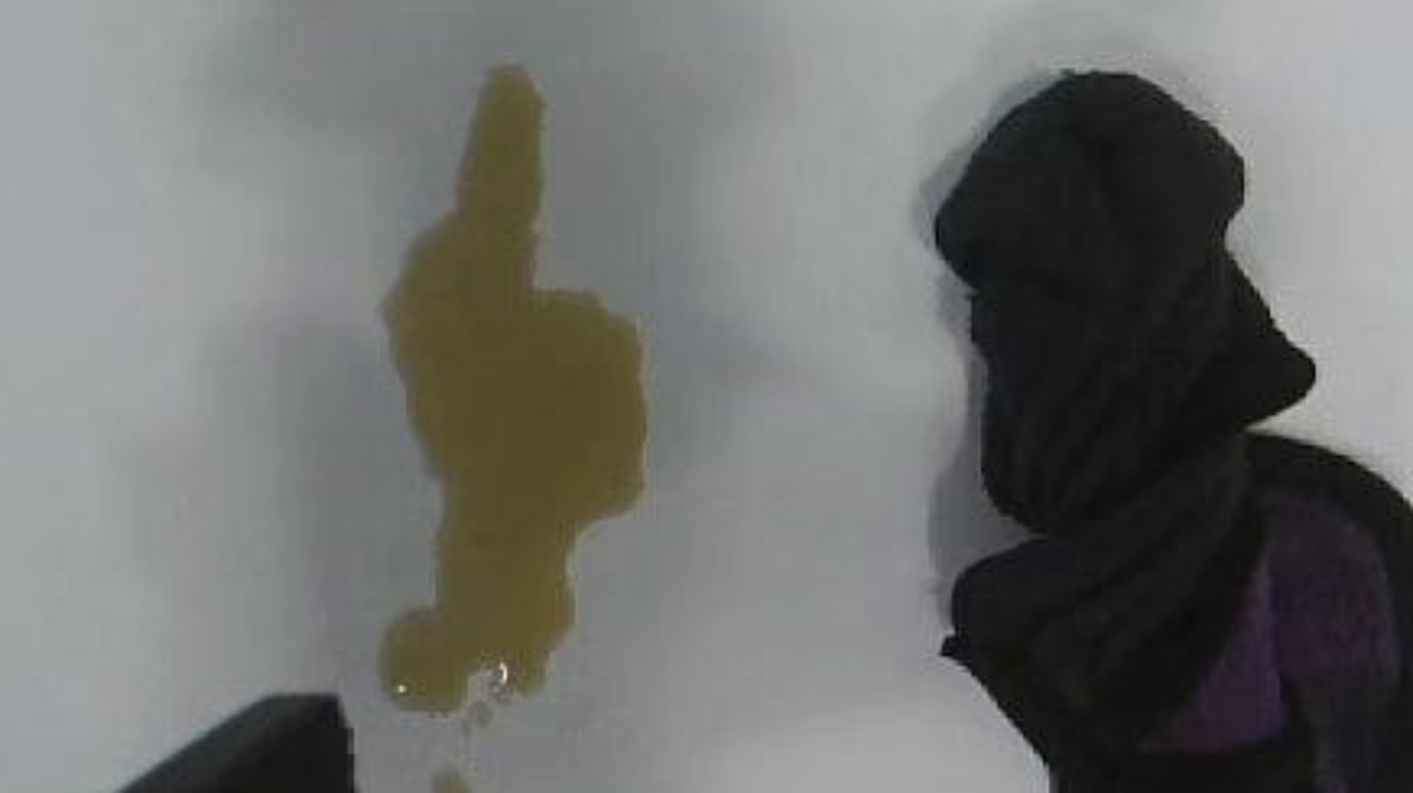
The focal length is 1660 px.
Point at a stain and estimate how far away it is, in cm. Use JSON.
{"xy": [524, 401], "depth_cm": 29.2}
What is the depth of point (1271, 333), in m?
0.248
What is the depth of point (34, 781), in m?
0.303
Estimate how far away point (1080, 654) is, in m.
0.235
